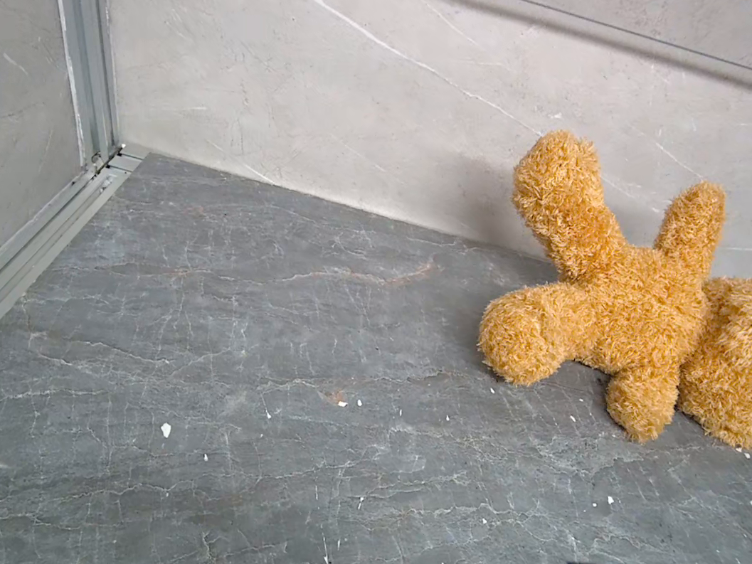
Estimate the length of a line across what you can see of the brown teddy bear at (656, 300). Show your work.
Physical size ≈ 20.9 cm
Edge pixels: (615, 420), (698, 183)
Apparent size = √((698 - 615)² + (420 - 183)²) = 251 px
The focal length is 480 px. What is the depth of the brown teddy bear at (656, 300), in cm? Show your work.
Depth = focal length × physical size / apparent size = 480 × 20.9 / 251 = 40.0 cm
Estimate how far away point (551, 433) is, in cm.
38.8
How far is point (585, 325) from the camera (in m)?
0.400
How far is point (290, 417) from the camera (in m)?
0.349
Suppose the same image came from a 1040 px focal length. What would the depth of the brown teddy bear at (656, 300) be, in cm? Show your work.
Depth = focal length × physical size / apparent size = 1040 × 20.9 / 251 = 86.6 cm
